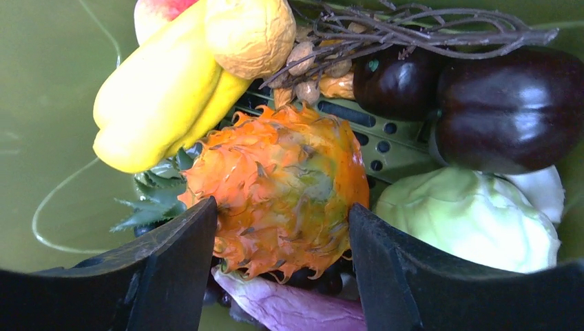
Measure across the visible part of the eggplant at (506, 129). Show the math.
Actual span ~ 5.2 cm
Edge pixels: (506, 54), (506, 174)
Apparent span = 174 - 54 = 120 px
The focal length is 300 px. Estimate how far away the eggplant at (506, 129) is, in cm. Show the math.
Distance from the camera = focal length * actual span / apparent span = 300 * 5.2 / 120 = 13.0 cm
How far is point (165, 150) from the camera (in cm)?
19.9
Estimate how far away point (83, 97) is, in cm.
26.3
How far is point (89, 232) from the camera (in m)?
0.279
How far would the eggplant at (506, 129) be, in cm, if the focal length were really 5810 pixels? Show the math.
Distance from the camera = focal length * actual span / apparent span = 5810 * 5.2 / 120 = 251.8 cm
